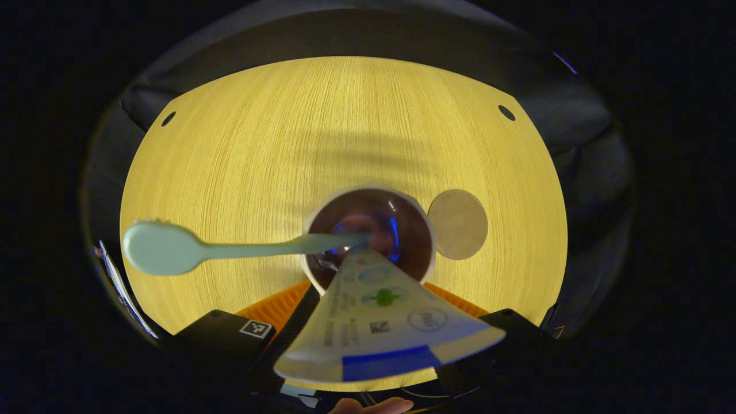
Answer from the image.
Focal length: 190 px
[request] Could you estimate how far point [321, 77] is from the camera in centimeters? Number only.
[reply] 26.7
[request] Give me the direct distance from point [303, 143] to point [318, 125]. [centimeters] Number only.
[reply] 4.3
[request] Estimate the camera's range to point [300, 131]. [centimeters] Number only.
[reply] 24.6
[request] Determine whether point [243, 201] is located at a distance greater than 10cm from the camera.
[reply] Yes.
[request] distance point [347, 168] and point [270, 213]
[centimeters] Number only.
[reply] 12.5
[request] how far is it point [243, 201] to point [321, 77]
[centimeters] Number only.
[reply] 30.2
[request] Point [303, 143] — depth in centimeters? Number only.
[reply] 24.4
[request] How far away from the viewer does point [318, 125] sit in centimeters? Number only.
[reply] 25.0
